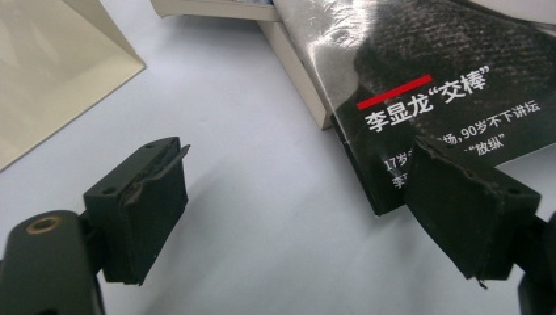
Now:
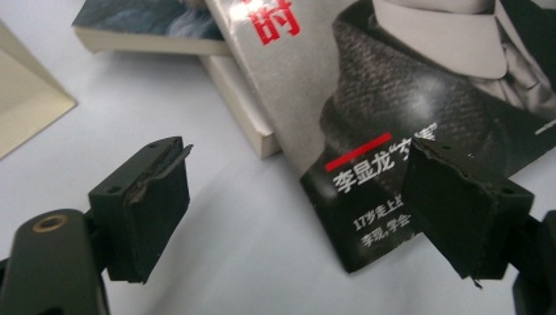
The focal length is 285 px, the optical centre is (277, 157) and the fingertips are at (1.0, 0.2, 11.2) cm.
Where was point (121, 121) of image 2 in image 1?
[185, 84]
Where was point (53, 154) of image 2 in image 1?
[123, 113]
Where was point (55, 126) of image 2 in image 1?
[125, 87]
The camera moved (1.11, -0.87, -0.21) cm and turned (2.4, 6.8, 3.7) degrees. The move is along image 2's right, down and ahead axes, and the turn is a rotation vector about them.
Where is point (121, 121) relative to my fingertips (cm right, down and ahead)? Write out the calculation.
Match in image 1: (185, 84)
Lens distortion: small
Corrected for the turn = (185, 84) rotated by (-2.4, -6.8, -3.7) degrees = (143, 101)
Shift in x = 143 - 121 = 22 px
Pixels from centre = 143 - 277 = -134 px
Depth = (focal length · move right - pixels from centre · move ahead) / shift = (285 · 1.11 - (-134) · (-0.21)) / 22 = (316.35 - 28.14) / 22 = 288.21 / 22 = 13.1 cm
Right of the camera = (x - centre x) · depth / focal length = (121 - 277) · 13.1 / 285 = -7.2 cm
Down from the camera = (y - centre y) · depth / focal length = (121 - 157) · 13.1 / 285 = -1.7 cm
Offset = (right, down, depth) - fingertips = (-7.2, -1.7, 13.1) - (1.0, 0.2, 11.2) = (-8.2, -1.9, 1.9) cm
Is that point where the fingertips would close? no
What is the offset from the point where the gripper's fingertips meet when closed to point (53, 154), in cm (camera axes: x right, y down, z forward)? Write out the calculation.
Match in image 1: (123, 113)
Lens distortion: small
Corrected for the turn = (123, 113) rotated by (-2.4, -6.8, -3.7) degrees = (75, 134)
Shift in x = 75 - 53 = 22 px
Pixels from centre = 75 - 277 = -202 px
Depth = (focal length · move right - pixels from centre · move ahead) / shift = (285 · 1.11 - (-202) · (-0.21)) / 22 = (316.35 - 42.42) / 22 = 273.93 / 22 = 12.5 cm
Right of the camera = (x - centre x) · depth / focal length = (53 - 277) · 12.5 / 285 = -9.8 cm
Down from the camera = (y - centre y) · depth / focal length = (154 - 157) · 12.5 / 285 = -0.1 cm
Offset = (right, down, depth) - fingertips = (-9.8, -0.1, 12.5) - (1.0, 0.2, 11.2) = (-10.8, -0.3, 1.3) cm
Is that point where the fingertips would close? no
